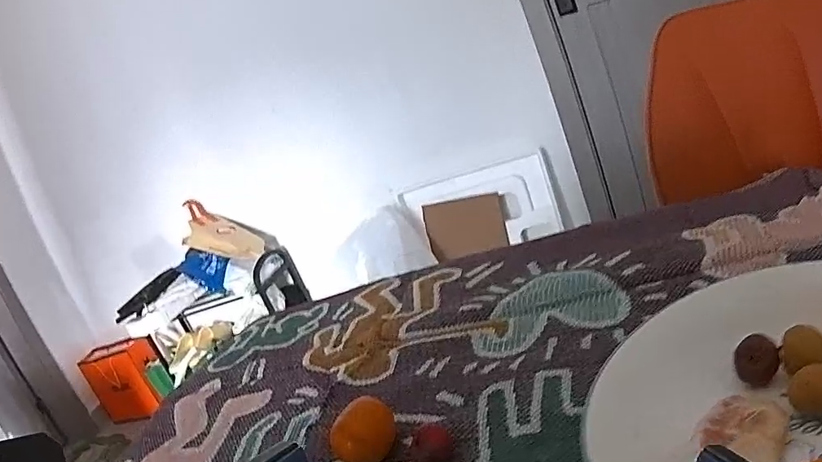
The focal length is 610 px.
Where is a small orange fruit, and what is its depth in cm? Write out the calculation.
Pixel: (363, 434)
Edges: (338, 416), (391, 449)
Span in the image = sqrt((391 - 338)**2 + (449 - 416)**2) = 62 px
True span ~ 3.7 cm
Depth = focal length * true span / span in the image = 610 * 3.7 / 62 = 36.4 cm
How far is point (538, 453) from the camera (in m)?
0.312
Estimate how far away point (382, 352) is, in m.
0.467
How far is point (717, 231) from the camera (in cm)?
45.1
